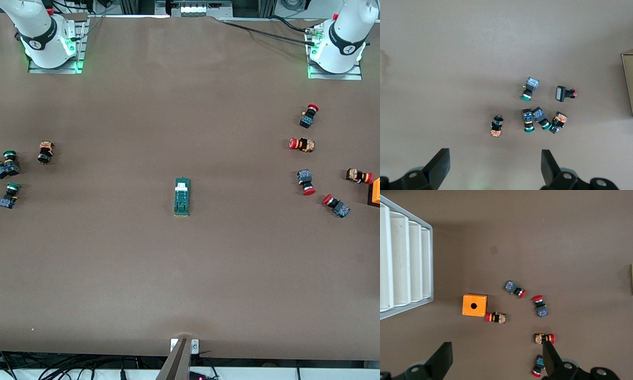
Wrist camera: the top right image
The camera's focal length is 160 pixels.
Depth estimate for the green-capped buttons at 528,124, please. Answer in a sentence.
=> It's about 21.5 inches away.
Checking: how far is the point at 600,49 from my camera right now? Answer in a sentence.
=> The point at 600,49 sits about 20.0 inches away.
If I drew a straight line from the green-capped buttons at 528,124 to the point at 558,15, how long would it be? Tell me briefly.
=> Straight line: 14.4 inches.
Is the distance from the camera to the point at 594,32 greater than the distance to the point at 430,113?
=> no
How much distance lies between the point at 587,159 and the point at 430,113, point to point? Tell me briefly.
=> Approximately 24.7 inches.
